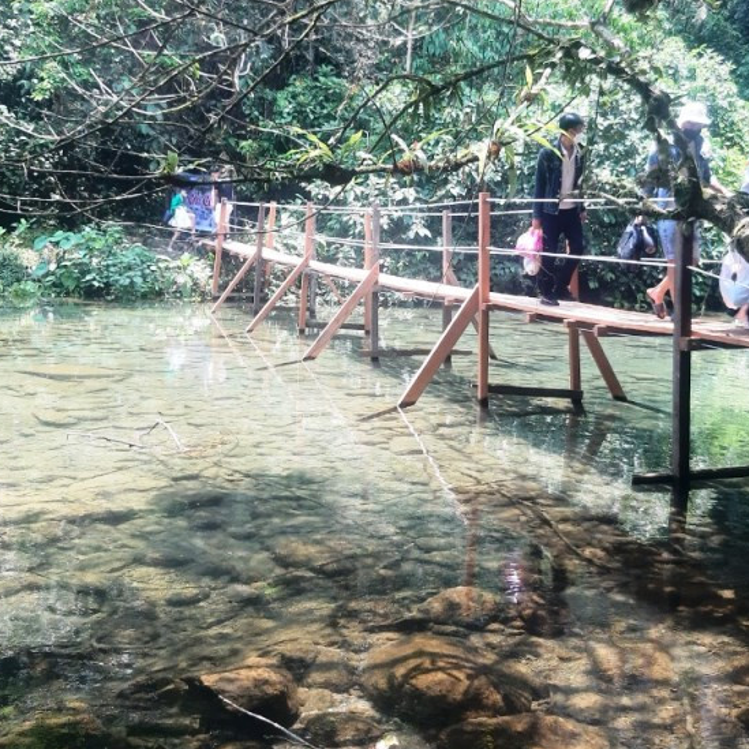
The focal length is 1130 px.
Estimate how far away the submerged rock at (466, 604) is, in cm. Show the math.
Edges: (424, 602), (503, 611)
True size ≈ 30.2 cm
Size in the image = √((503 − 424)² + (611 − 602)²) = 80 px
Depth = focal length × true size / size in the image = 1130 × 30.2 / 80 = 426.6 cm
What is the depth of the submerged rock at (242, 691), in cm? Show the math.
Edges: (184, 678), (299, 700)
True size ≈ 36.2 cm
Size in the image = √((299 − 184)² + (700 − 678)²) = 117 px
Depth = focal length × true size / size in the image = 1130 × 36.2 / 117 = 349.6 cm
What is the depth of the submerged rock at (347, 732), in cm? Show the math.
Edges: (299, 730), (384, 730)
True size ≈ 25.1 cm
Size in the image = 384 − 299 = 85 px
Depth = focal length × true size / size in the image = 1130 × 25.1 / 85 = 333.7 cm
